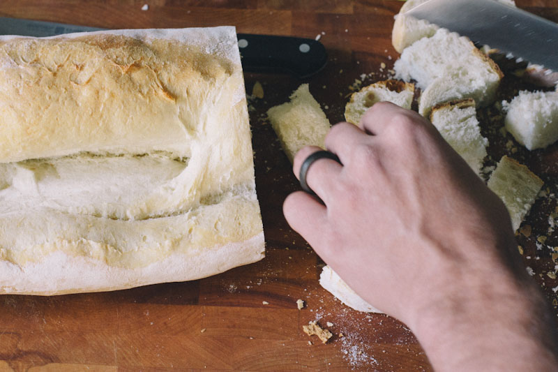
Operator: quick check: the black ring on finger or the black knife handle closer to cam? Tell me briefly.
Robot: I'd say the black ring on finger.
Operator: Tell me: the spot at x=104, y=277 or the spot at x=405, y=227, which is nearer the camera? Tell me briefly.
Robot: Closer: the spot at x=405, y=227
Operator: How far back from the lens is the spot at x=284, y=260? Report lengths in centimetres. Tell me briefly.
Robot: The spot at x=284, y=260 sits about 41.6 centimeters away.
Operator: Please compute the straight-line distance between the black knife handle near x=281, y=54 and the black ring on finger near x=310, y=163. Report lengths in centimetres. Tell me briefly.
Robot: About 14.8 centimeters.
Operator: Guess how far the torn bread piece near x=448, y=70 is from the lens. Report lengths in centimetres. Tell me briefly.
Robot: I'd estimate 43.3 centimeters.
